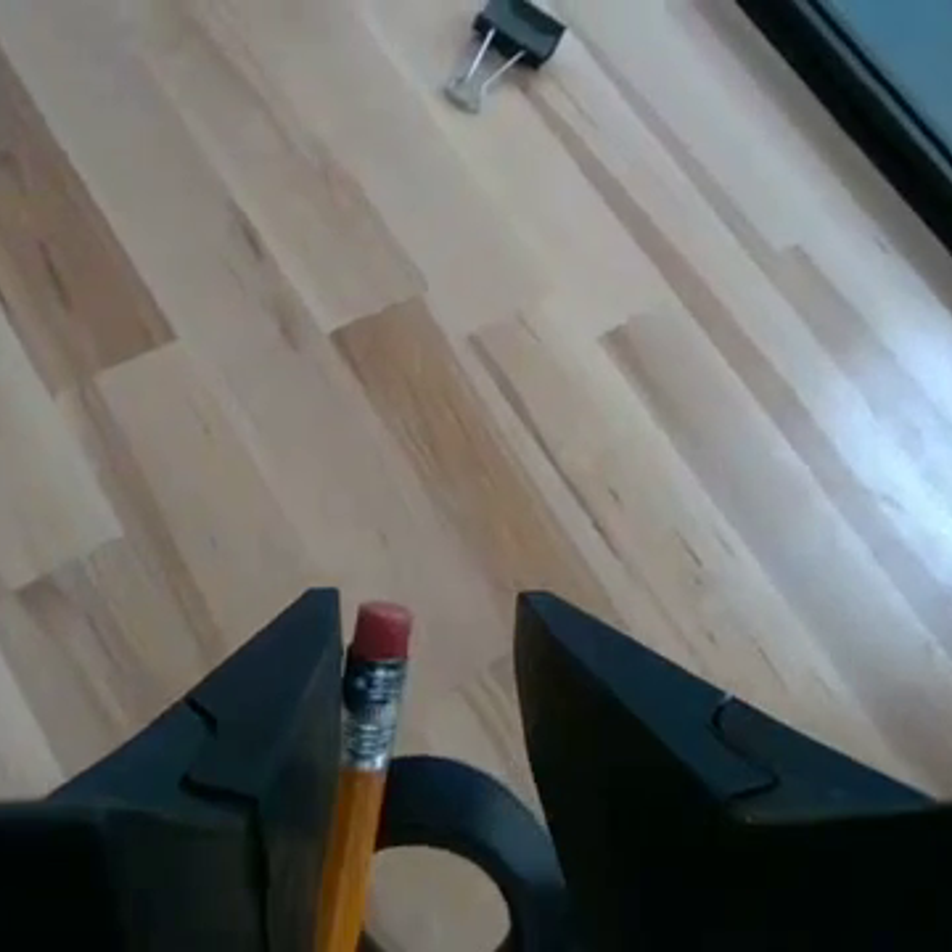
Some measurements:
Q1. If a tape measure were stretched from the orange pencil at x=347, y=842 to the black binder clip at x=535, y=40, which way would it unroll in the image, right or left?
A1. right

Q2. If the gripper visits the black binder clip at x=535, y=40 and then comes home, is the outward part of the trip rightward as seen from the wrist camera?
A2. yes

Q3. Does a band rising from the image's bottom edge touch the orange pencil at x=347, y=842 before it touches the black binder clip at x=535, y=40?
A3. yes

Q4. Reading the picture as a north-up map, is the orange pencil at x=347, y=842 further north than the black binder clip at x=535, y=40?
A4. no

